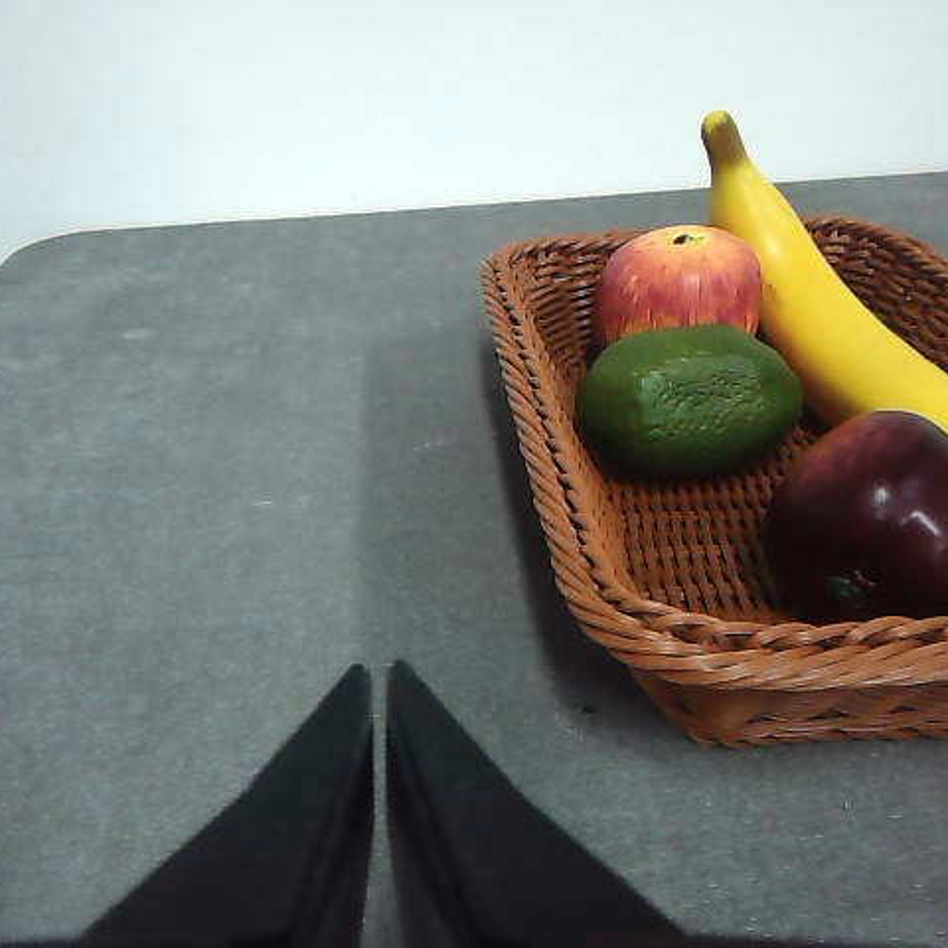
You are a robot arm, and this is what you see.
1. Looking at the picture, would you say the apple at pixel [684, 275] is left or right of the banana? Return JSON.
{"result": "left"}
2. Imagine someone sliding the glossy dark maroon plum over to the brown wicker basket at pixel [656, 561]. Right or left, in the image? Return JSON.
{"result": "left"}
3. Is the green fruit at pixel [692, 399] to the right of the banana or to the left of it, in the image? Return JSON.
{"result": "left"}
